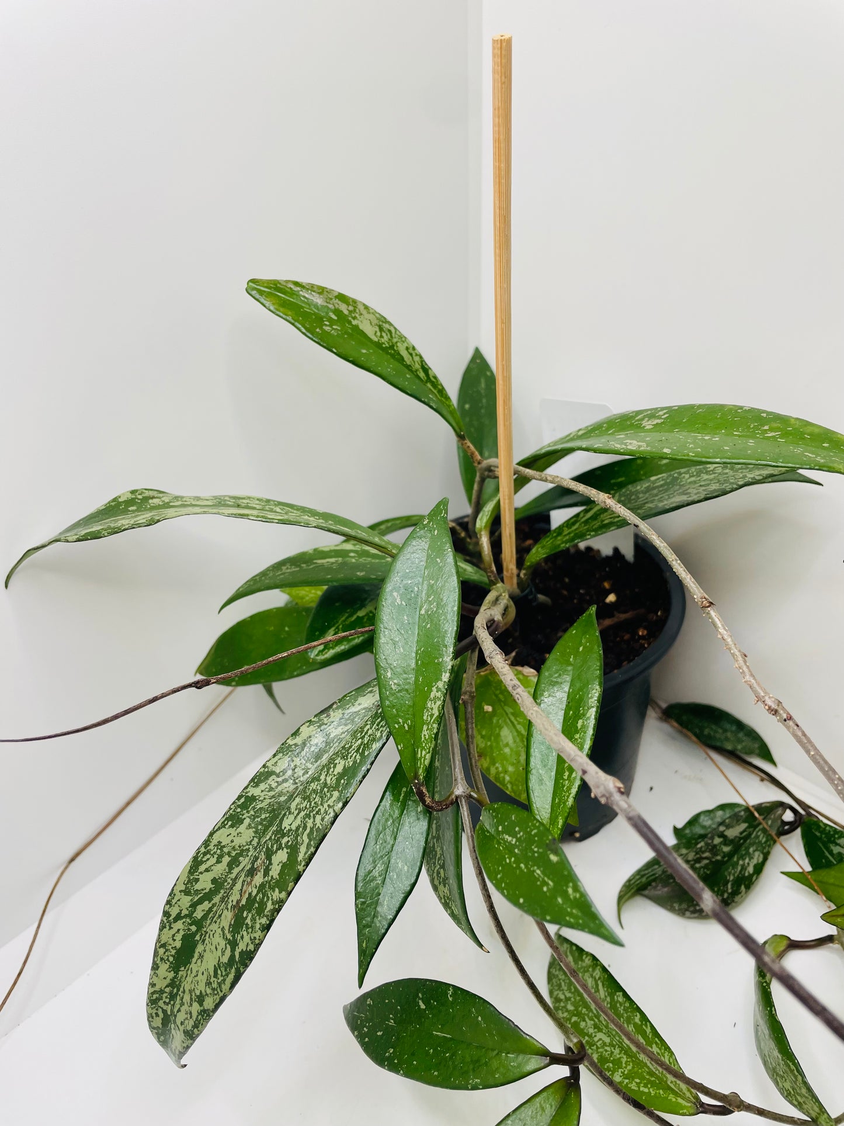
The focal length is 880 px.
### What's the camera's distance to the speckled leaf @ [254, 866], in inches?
12.2 inches

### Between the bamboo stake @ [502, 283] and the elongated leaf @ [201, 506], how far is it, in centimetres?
14.7 centimetres

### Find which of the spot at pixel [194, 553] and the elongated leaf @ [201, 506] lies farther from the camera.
the spot at pixel [194, 553]

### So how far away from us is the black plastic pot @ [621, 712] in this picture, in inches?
16.6 inches

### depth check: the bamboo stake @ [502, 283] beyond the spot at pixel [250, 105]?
no

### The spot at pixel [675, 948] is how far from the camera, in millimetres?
412 millimetres

